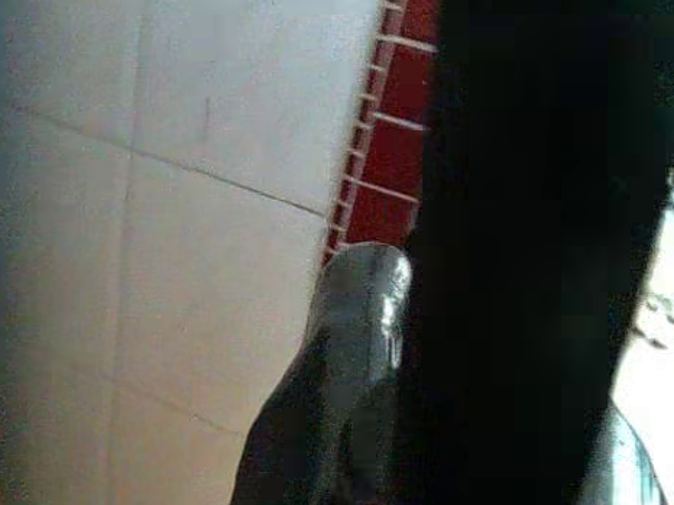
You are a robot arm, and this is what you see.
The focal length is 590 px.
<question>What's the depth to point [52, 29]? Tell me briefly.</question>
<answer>The depth is 47 cm.</answer>
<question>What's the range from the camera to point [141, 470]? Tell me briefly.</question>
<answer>Close to 62 cm.</answer>
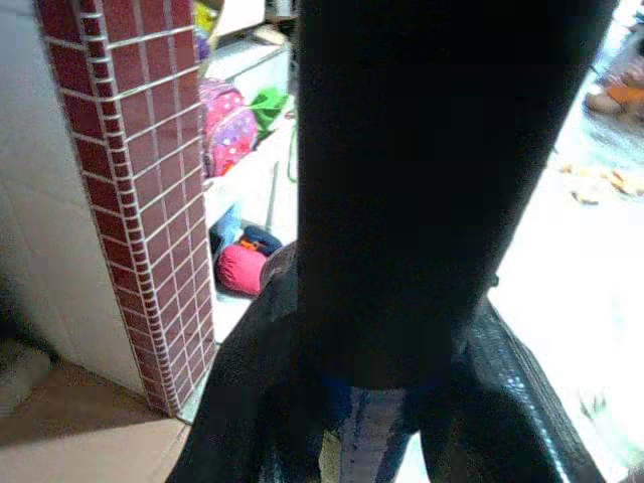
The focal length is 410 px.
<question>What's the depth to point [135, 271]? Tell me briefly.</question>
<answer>The depth is 57 cm.</answer>
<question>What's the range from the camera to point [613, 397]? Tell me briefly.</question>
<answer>Close to 92 cm.</answer>
